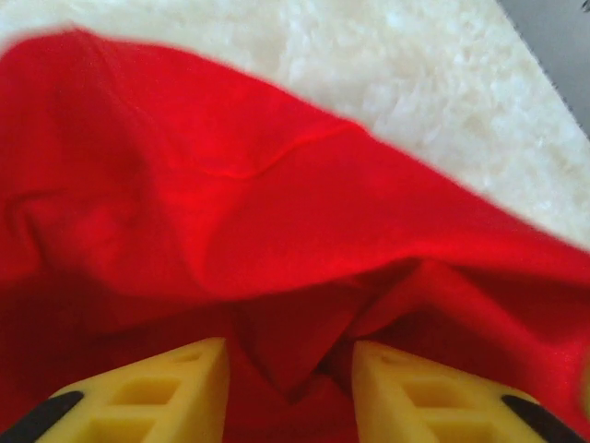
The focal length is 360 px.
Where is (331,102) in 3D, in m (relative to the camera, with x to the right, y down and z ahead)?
(0.034, -0.097, 0.289)

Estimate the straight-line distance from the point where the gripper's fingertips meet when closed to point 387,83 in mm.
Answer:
289

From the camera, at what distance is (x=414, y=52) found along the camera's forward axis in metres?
0.346

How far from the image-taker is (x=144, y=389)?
73mm

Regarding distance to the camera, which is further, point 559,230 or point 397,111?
point 559,230

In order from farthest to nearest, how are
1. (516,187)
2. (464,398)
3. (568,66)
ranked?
(568,66) > (516,187) > (464,398)

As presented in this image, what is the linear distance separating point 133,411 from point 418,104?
33.2 cm

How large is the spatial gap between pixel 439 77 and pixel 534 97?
137 mm

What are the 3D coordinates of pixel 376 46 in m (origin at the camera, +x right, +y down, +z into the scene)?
(0.080, -0.162, 0.329)

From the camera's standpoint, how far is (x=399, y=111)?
31.4 centimetres

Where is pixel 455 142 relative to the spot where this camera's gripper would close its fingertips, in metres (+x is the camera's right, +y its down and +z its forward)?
(0.151, -0.109, 0.235)

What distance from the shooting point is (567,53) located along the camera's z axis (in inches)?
17.92

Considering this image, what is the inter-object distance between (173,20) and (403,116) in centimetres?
19.7

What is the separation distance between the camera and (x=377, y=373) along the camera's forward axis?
0.074 m

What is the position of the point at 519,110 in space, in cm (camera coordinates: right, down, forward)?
(24.5, -12.1, 38.1)

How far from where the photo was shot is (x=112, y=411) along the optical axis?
0.197ft

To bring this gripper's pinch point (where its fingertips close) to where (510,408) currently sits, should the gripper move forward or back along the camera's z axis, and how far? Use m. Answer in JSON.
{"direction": "back", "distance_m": 0.033}

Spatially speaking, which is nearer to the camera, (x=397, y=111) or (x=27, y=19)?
(x=27, y=19)

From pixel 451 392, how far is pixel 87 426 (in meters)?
0.066

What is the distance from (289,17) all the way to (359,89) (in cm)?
8.4

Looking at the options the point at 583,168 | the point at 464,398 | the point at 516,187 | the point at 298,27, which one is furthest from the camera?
the point at 583,168

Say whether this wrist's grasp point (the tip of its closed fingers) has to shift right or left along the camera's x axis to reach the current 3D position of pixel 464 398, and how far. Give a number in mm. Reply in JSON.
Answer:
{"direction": "right", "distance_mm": 32}

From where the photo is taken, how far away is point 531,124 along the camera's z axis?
381 millimetres

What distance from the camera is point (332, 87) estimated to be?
0.965 ft

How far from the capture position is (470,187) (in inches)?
12.51

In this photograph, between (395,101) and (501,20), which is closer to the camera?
(395,101)

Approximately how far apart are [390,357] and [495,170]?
31.8 centimetres
